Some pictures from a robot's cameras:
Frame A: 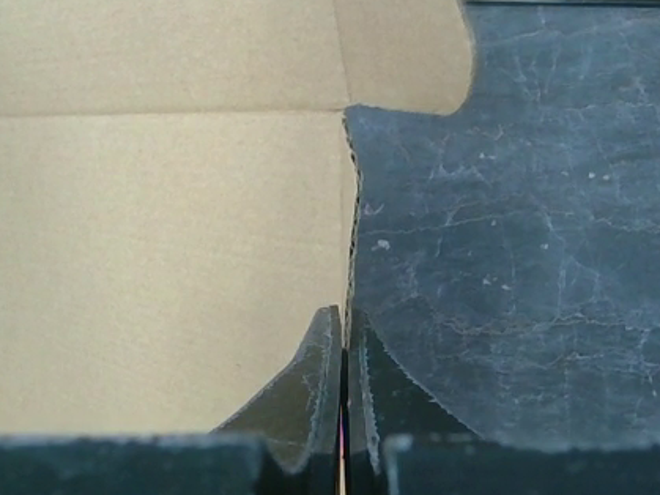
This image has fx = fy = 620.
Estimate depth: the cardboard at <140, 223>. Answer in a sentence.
The cardboard at <140, 223> is at a depth of 0.225 m.
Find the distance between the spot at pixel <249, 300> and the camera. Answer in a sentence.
The z-distance from the camera to the spot at pixel <249, 300> is 0.199 m.
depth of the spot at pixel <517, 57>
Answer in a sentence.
Seen from the camera, the spot at pixel <517, 57> lies at a depth of 0.357 m.
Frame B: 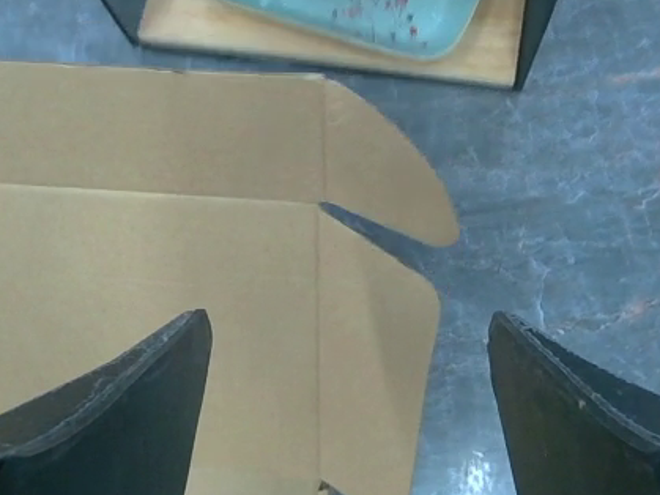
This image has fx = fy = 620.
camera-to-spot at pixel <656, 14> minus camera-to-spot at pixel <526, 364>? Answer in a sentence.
The range offset of the spot at pixel <656, 14> beyond the spot at pixel <526, 364> is 0.329 m.
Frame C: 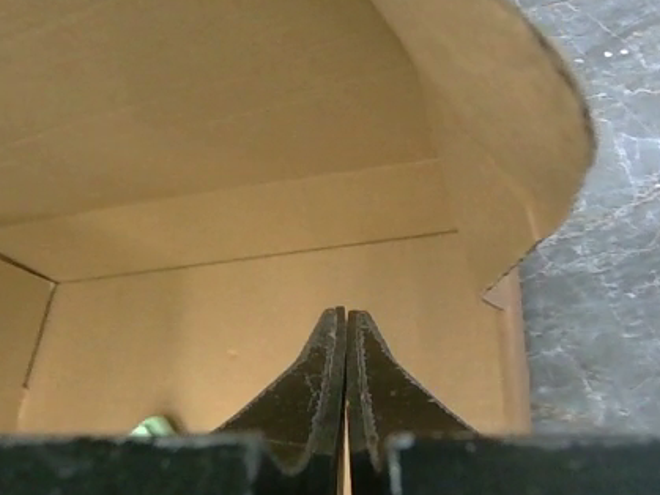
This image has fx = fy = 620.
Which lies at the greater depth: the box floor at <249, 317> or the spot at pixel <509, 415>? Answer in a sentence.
Comparing the box floor at <249, 317> with the spot at pixel <509, 415>, the object at greater depth is the box floor at <249, 317>.
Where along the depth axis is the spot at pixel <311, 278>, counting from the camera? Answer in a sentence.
The spot at pixel <311, 278> is at a depth of 0.291 m.
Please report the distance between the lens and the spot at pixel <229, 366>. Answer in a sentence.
The spot at pixel <229, 366> sits 0.288 m from the camera.
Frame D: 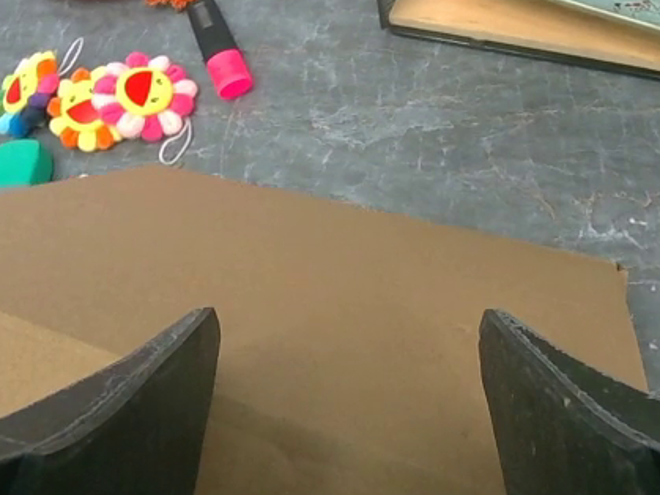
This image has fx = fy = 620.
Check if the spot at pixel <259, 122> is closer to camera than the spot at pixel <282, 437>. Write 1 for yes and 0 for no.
0
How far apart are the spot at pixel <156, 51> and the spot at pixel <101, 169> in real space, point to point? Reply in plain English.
Straight-line distance, the spot at pixel <156, 51> to the spot at pixel <101, 169>: 0.112 m.
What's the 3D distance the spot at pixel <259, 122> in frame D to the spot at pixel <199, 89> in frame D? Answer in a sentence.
The vector from the spot at pixel <259, 122> in frame D to the spot at pixel <199, 89> in frame D has a length of 0.061 m.
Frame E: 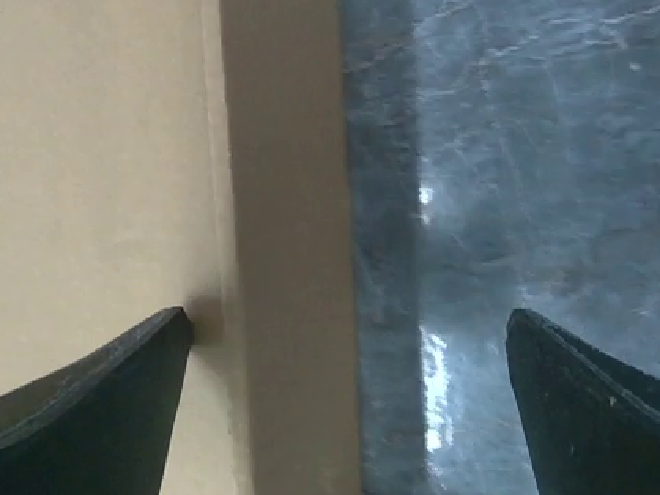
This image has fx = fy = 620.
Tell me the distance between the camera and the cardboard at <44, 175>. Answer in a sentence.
The distance from the camera to the cardboard at <44, 175> is 0.164 m.
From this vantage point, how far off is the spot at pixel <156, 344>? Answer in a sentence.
In this image, the depth of the spot at pixel <156, 344> is roughly 0.129 m.
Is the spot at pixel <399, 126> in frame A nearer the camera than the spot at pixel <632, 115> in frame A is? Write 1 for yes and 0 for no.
0
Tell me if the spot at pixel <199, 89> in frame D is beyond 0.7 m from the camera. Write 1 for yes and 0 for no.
0
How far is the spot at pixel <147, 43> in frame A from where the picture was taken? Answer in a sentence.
Along the camera's viewing axis, the spot at pixel <147, 43> in frame A is 0.195 m out.
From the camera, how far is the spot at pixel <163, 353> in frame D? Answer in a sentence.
The camera is separated from the spot at pixel <163, 353> in frame D by 0.115 m.
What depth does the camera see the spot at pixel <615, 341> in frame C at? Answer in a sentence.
In camera coordinates, the spot at pixel <615, 341> in frame C has a depth of 0.234 m.
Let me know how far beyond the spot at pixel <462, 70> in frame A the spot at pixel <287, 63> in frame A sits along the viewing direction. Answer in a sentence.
The distance from the camera to the spot at pixel <287, 63> in frame A exceeds that to the spot at pixel <462, 70> in frame A by 0.028 m.
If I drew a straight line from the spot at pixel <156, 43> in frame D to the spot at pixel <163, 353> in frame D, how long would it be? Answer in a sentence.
The straight-line distance between the spot at pixel <156, 43> in frame D and the spot at pixel <163, 353> in frame D is 0.436 m.
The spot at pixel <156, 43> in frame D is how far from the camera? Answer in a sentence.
Looking through the camera, the spot at pixel <156, 43> in frame D is about 0.496 m away.
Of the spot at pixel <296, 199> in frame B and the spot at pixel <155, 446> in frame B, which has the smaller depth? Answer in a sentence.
The nearer to the camera, of the spot at pixel <296, 199> in frame B and the spot at pixel <155, 446> in frame B, is the spot at pixel <155, 446> in frame B.
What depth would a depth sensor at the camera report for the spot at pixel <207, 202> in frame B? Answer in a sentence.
The camera is separated from the spot at pixel <207, 202> in frame B by 0.241 m.
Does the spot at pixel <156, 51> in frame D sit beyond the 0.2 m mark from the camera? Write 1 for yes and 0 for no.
1
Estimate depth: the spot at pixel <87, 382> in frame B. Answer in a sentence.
In camera coordinates, the spot at pixel <87, 382> in frame B has a depth of 0.102 m.
